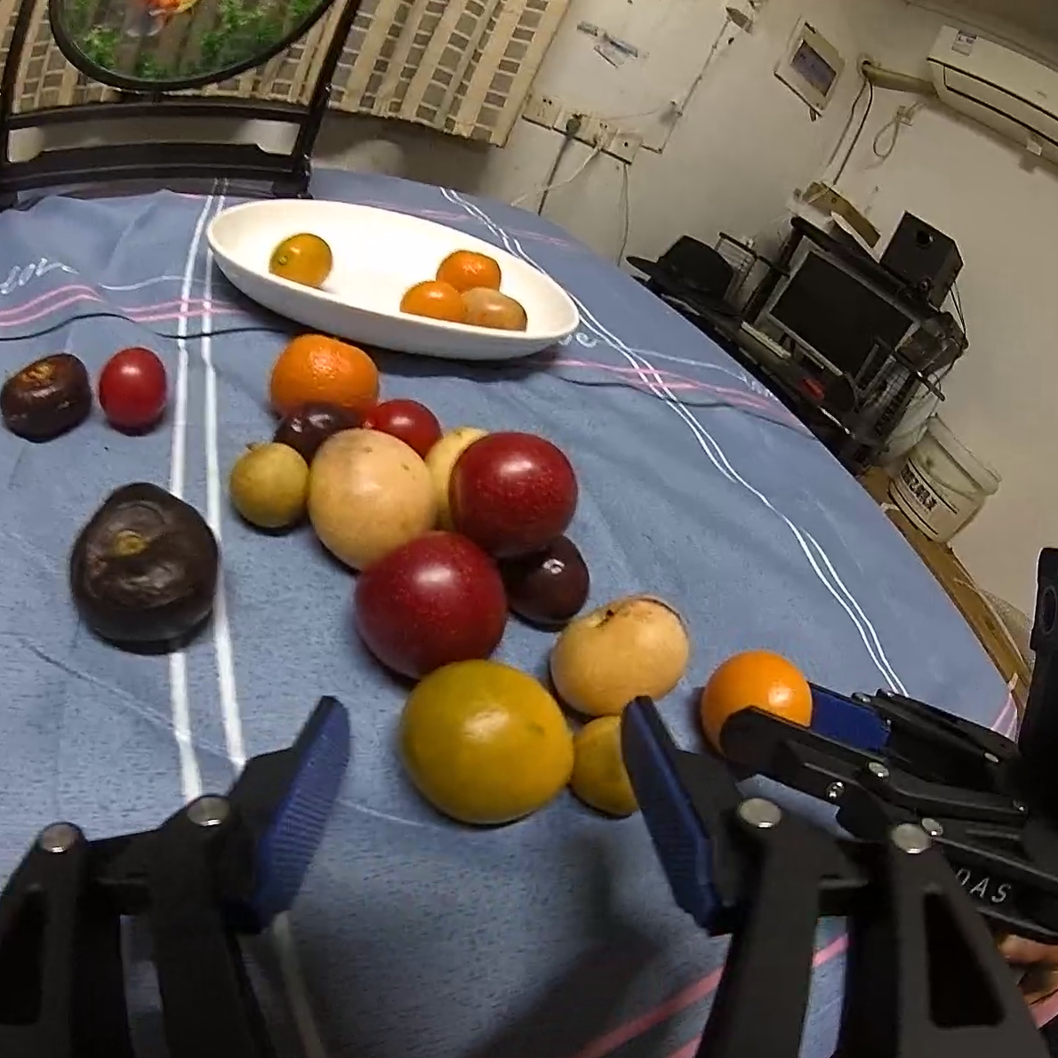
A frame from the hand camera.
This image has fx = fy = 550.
Prompt: In this photo, would you say the large yellow-green citrus is down or up from the white oval ceramic dish @ 341,307?
Response: down

Prompt: Seen from the camera, does the cherry tomato @ 132,388 appear closer or farther than the large yellow-green citrus?
Response: farther

Prompt: Pretend the robot grabs the dark crown and brings it to the white oval ceramic dish @ 341,307. Does the gripper carry it left or right in the frame?
Response: right

Prompt: What horizontal direction, left or right, takes the dark crown to the black monitor rack @ 888,388 in this picture?
Response: right

Prompt: Along the camera's depth axis, is the white oval ceramic dish @ 341,307 closer or farther than the dark crown?
Response: farther

Prompt: Relative to the cherry tomato @ 132,388, is the large yellow-green citrus on the left or the right in the image?
Response: right

Prompt: Horizontally, relative to the dark crown, is the pale tan round fruit @ 372,497 left or right in the picture?
Response: right

Prompt: Does the large yellow-green citrus need to move down or up in the image so that it reaches the cherry tomato @ 132,388?
Response: up

